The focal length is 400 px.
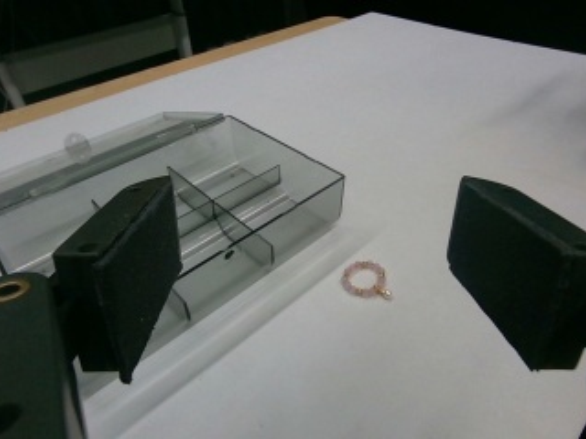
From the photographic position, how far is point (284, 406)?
0.610ft

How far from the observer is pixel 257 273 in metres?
0.24

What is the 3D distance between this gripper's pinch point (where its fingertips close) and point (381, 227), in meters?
0.18

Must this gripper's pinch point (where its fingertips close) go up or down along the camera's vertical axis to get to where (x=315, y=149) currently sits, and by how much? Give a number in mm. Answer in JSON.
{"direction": "up", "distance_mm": 66}

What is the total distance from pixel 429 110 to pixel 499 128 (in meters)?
0.07

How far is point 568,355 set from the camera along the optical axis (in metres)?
0.08

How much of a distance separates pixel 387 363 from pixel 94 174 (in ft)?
0.71

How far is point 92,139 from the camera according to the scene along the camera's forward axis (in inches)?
14.85

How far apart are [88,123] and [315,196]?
0.30m

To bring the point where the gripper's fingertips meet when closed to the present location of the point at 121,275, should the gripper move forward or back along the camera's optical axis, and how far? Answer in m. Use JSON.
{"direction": "back", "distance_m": 0.037}

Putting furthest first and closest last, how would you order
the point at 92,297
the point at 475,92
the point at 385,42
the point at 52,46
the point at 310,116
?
the point at 52,46 > the point at 385,42 > the point at 475,92 > the point at 310,116 > the point at 92,297

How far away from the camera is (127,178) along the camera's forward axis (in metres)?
0.28

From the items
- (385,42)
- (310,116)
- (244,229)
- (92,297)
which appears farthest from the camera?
(385,42)

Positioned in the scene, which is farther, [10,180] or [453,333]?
[10,180]

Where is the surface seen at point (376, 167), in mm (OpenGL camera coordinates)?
(70, 44, -338)

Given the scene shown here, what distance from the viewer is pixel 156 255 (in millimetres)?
91

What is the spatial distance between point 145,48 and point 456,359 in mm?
1875

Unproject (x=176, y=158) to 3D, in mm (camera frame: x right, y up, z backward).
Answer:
(-89, 47, -304)

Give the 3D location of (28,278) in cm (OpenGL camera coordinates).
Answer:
(-4.7, -1.1, -7.0)

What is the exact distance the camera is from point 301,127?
39.6cm

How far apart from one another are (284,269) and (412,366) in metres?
0.09

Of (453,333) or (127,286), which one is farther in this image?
(453,333)

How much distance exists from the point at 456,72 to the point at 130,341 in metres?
0.52

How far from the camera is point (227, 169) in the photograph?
33.4cm

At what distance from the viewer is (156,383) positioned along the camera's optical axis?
19.6cm

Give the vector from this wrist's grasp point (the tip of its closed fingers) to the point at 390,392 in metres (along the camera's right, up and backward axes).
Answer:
(0.038, -0.081, -0.078)

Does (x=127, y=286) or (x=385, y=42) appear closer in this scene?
(x=127, y=286)
